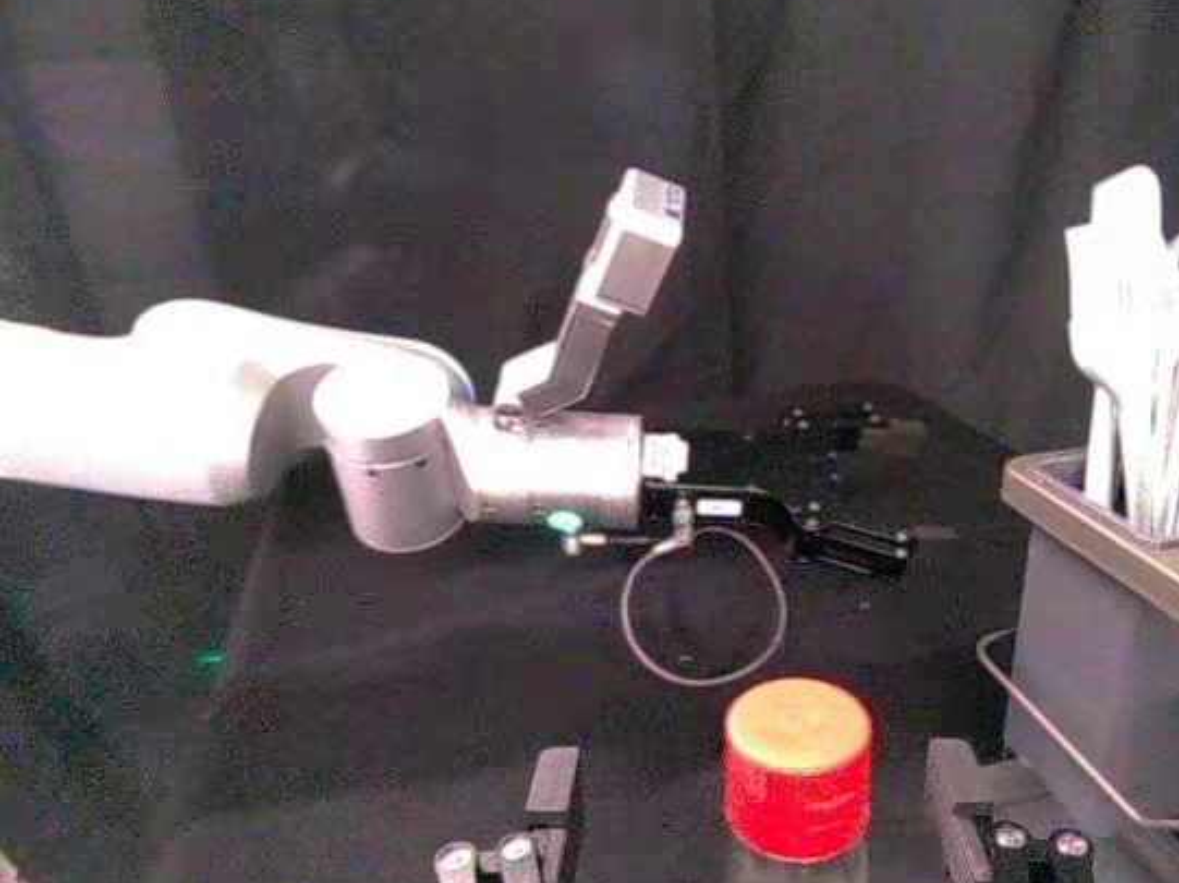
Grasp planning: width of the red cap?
About 0.028 metres, judging by the image.
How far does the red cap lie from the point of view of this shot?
It's about 0.159 metres away.
